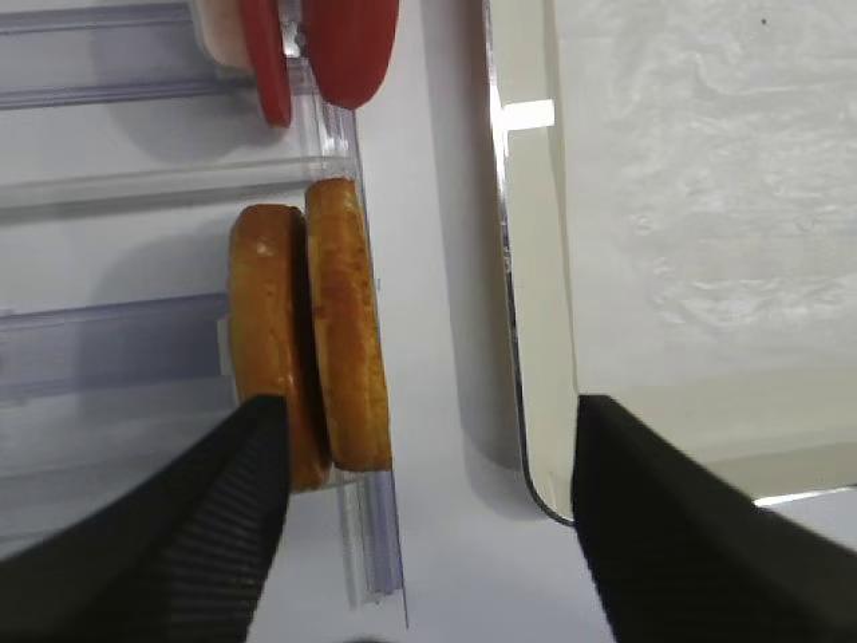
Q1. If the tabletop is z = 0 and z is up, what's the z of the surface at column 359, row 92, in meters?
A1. 0.058 m

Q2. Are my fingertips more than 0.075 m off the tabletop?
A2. yes

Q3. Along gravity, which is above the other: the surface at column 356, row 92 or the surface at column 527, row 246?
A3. the surface at column 356, row 92

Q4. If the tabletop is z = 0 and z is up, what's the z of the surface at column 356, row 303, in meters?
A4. 0.101 m

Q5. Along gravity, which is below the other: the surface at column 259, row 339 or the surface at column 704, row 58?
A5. the surface at column 704, row 58

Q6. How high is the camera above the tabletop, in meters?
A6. 0.283 m

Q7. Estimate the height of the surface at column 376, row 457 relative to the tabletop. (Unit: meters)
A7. 0.091 m

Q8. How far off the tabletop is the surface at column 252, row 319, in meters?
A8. 0.099 m

